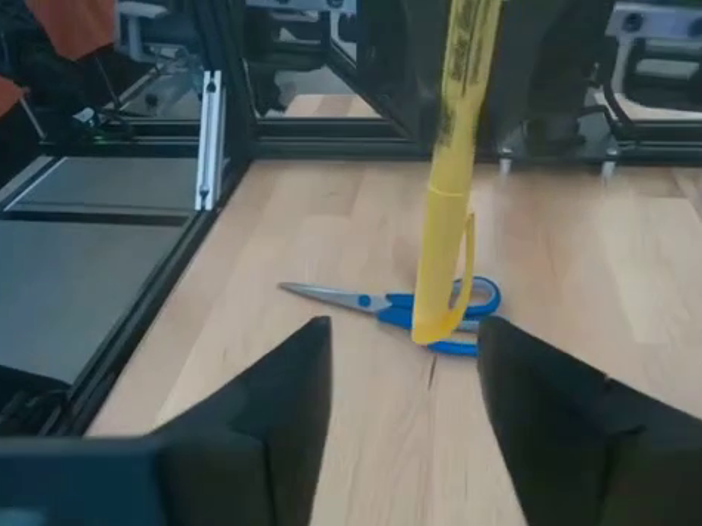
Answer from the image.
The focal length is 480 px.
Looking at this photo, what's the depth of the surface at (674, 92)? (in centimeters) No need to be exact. approx. 17 centimeters
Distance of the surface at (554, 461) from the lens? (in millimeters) approx. 72 millimeters
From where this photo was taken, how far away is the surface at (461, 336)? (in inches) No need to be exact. approx. 14 inches
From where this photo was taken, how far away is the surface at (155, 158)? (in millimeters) approx. 594 millimeters
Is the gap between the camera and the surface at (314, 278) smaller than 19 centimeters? no
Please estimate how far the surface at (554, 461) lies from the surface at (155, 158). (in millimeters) approx. 608 millimeters
